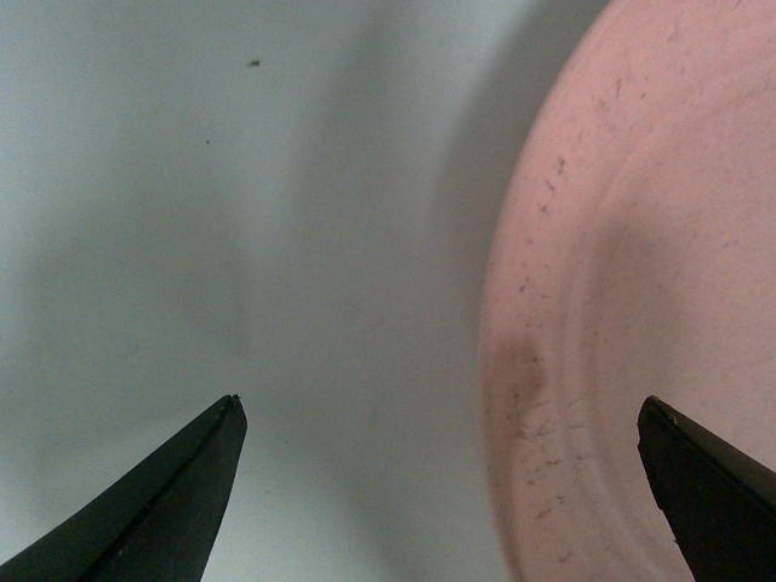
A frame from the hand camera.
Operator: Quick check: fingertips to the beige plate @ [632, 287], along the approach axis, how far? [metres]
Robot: Approx. 0.028 metres.
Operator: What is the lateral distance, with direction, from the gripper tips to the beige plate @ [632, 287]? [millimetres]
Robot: Just about 52 millimetres right.
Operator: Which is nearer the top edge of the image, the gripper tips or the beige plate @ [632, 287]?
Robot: The beige plate @ [632, 287] is closer to the top edge than the gripper tips.
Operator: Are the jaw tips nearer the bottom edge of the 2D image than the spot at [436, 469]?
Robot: No.
